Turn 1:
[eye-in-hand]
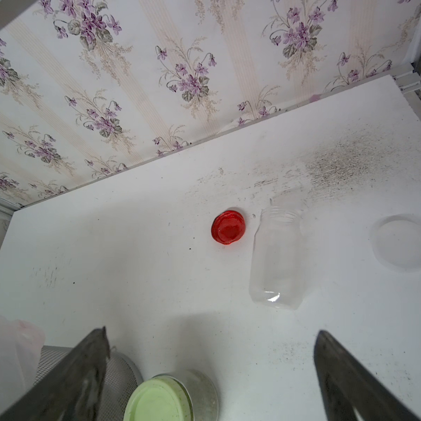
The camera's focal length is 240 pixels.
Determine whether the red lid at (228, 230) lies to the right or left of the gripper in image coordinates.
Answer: right
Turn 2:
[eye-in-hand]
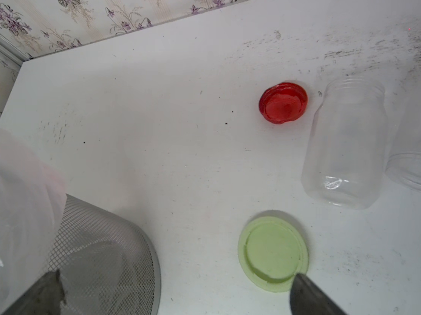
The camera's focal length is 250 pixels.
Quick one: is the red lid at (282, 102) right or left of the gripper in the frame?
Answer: right
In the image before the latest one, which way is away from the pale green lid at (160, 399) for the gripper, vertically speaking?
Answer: up
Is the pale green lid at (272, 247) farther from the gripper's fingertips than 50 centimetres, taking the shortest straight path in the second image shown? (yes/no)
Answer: no
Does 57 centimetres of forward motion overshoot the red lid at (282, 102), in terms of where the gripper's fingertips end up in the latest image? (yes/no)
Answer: yes
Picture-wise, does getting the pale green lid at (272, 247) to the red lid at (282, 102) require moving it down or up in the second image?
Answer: up
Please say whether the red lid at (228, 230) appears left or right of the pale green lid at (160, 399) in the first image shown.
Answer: right
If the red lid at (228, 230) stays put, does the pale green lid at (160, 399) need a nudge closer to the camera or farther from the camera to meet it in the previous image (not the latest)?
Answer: farther
